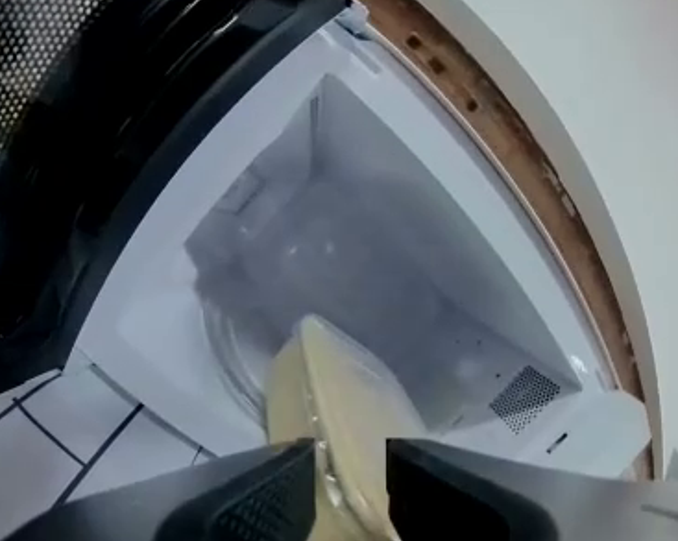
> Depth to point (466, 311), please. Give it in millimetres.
349 mm.
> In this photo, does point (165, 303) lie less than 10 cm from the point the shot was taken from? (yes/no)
No.
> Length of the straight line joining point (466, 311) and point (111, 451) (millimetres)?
385 mm.
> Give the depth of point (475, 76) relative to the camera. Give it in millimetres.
553 mm.
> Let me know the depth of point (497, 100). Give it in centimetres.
57 cm.
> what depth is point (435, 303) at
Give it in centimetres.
42 cm.
